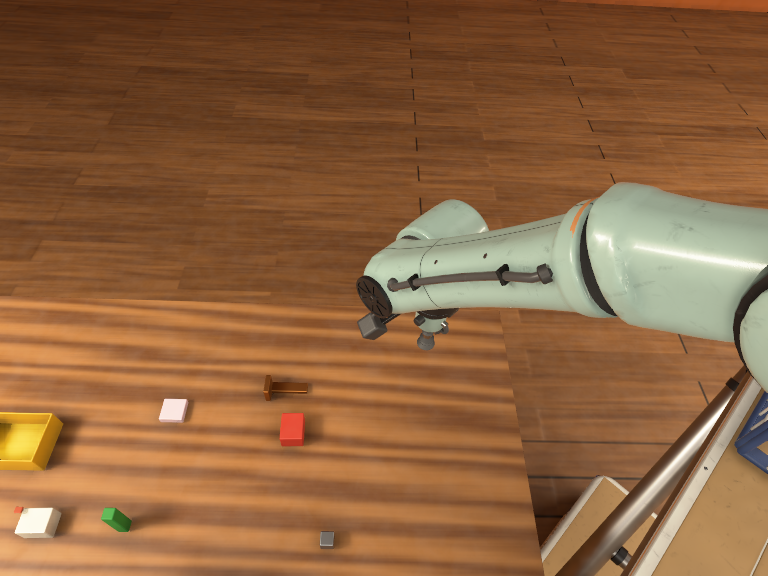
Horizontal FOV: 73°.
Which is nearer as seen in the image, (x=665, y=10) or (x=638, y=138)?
(x=638, y=138)

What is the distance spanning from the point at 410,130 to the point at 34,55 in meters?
2.329

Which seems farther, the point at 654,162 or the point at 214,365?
the point at 654,162

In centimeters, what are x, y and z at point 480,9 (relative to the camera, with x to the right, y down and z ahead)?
(71.0, -204.9, 379.1)

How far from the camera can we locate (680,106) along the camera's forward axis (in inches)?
121.91

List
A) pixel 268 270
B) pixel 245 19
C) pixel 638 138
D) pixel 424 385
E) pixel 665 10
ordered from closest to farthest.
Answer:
pixel 424 385, pixel 268 270, pixel 638 138, pixel 245 19, pixel 665 10

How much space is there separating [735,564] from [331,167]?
2274 millimetres

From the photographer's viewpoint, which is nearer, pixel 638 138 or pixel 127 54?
pixel 638 138

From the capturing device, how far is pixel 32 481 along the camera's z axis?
87.5 cm

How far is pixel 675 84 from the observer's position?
3.255m

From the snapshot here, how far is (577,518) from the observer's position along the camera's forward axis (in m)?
1.456

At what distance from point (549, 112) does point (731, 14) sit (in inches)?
88.02

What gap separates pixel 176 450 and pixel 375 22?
134.90 inches

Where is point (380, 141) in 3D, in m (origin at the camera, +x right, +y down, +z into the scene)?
(-0.019, -0.778, 2.736)

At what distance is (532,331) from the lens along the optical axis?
6.628 feet

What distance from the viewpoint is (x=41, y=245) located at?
217.2cm

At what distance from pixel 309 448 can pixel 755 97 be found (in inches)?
143.62

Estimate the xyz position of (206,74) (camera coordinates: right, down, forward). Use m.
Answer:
(-1.055, -1.269, 3.061)

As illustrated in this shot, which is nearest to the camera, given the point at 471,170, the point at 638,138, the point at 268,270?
the point at 268,270

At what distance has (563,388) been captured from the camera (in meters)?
1.870

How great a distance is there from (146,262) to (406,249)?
1.936 m

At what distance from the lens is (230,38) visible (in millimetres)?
3343

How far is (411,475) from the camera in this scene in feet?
2.995
